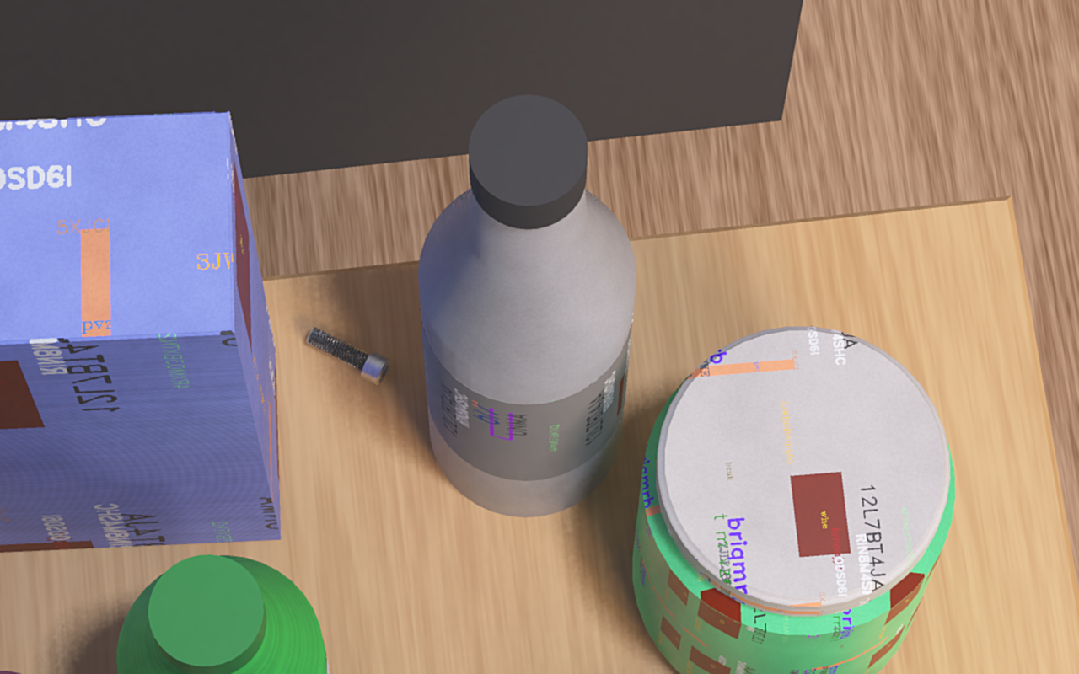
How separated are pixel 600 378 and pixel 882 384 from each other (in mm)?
78

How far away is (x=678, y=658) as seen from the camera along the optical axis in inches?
43.14

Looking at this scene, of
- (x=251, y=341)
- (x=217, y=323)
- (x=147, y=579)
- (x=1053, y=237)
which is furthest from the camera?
(x=1053, y=237)

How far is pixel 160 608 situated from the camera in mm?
955

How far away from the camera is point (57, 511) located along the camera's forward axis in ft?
3.56

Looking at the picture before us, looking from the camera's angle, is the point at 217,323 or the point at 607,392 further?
the point at 607,392

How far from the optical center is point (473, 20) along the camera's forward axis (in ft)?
5.57

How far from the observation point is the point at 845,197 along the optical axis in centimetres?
184.8

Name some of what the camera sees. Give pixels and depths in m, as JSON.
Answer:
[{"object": "bottle", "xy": [526, 318], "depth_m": 0.979}]

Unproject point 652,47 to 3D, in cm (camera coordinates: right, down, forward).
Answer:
(5.4, -13.8, 175.1)

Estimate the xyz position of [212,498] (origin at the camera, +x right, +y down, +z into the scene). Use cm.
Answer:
(-9.6, 4.7, 108.1)

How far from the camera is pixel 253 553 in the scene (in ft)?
3.70

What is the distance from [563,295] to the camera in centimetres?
97.6

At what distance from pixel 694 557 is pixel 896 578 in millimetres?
56

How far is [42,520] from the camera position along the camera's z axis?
1.09 m

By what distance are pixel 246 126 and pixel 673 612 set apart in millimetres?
772

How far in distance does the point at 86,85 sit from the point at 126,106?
34 millimetres

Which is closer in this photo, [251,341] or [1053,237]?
[251,341]
